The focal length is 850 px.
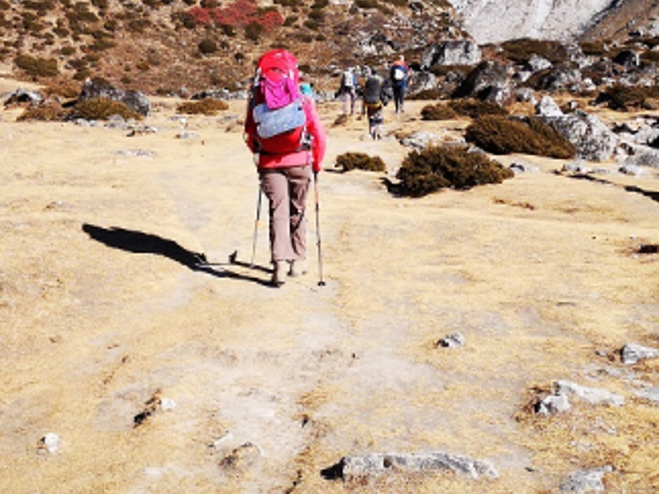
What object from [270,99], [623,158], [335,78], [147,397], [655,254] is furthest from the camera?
[335,78]

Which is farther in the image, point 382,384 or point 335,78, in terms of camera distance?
point 335,78

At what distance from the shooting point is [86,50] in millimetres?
43372

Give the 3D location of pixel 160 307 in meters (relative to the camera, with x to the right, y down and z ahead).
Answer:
(-1.78, 0.60, 8.96)

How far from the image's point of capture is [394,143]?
22.0 metres

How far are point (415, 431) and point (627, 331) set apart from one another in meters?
3.04

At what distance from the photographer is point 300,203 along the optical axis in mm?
9728

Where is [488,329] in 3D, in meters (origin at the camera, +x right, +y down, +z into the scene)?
(1.47, 0.74, 8.08)

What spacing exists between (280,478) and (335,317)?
3.32 m

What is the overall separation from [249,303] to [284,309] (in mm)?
432

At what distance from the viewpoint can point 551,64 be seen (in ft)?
120

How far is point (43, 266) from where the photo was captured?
376 inches

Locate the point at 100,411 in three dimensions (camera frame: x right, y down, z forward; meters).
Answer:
(-1.71, 1.20, 6.46)

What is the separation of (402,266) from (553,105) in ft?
62.8

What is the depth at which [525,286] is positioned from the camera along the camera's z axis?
955cm

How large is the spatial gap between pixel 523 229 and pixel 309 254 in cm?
330

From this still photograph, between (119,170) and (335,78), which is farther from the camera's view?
(335,78)

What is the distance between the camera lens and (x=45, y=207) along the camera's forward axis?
40.2ft

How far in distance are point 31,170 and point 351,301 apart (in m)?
9.12

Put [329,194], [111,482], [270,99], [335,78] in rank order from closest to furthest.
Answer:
[111,482] → [270,99] → [329,194] → [335,78]

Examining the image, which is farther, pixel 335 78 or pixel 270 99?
pixel 335 78

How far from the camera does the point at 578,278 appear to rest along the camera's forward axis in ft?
32.3

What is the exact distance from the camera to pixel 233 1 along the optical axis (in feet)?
171
